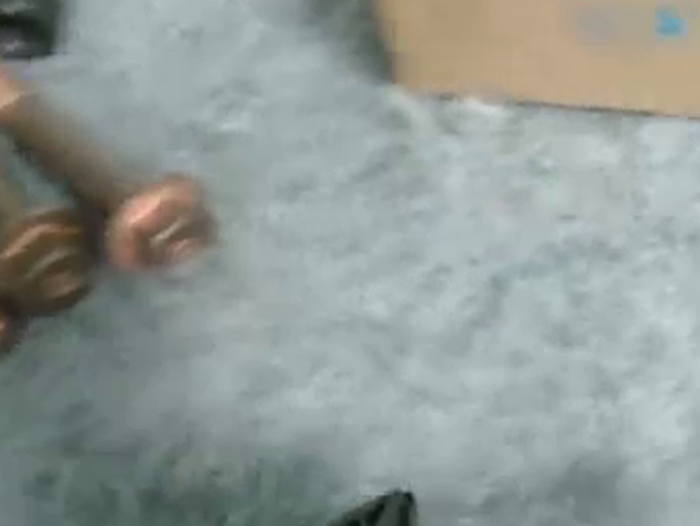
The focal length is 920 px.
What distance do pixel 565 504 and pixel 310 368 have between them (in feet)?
0.157

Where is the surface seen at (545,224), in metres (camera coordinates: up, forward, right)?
(0.007, 0.159, 0.034)

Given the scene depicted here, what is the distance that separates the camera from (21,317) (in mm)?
169

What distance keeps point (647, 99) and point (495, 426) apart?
6.2cm

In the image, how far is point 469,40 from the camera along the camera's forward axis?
0.152 m

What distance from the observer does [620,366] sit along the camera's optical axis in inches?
5.79

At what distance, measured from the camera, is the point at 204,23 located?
0.188 metres

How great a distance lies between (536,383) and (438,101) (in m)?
0.056

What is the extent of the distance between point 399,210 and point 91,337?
5.7 cm

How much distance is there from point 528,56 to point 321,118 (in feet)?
0.137

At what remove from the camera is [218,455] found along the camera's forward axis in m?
0.154

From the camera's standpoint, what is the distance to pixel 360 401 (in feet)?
0.503

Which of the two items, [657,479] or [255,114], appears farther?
[255,114]

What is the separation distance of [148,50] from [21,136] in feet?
0.096

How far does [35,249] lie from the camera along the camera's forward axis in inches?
6.42

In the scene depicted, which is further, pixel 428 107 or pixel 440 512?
pixel 428 107

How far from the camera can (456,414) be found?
0.149 m

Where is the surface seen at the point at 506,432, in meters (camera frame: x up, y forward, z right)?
(-0.027, 0.147, 0.025)

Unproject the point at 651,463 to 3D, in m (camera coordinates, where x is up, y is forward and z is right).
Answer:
(-0.032, 0.140, 0.048)

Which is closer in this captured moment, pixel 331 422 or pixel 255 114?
pixel 331 422

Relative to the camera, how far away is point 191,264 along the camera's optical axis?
0.552 ft
